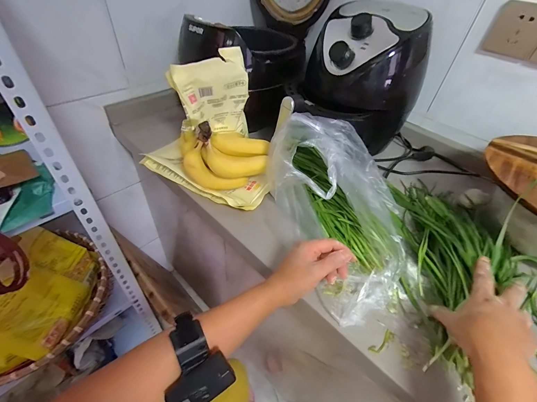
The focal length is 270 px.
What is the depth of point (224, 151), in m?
0.494
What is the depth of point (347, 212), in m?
0.398
